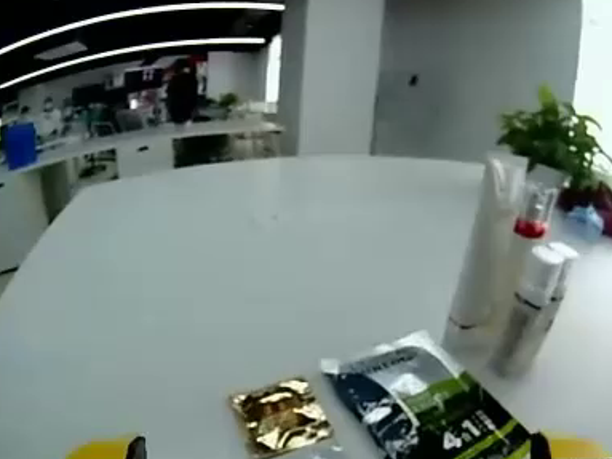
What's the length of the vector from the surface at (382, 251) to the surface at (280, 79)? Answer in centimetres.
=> around 284.2 centimetres
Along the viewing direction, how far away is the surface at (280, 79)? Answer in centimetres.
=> around 291.5 centimetres
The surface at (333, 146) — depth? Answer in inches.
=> around 115.2 inches
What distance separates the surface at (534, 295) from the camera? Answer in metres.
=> around 0.218 metres
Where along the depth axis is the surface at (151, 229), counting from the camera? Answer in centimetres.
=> around 56.1 centimetres
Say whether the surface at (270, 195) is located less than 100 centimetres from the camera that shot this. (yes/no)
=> yes
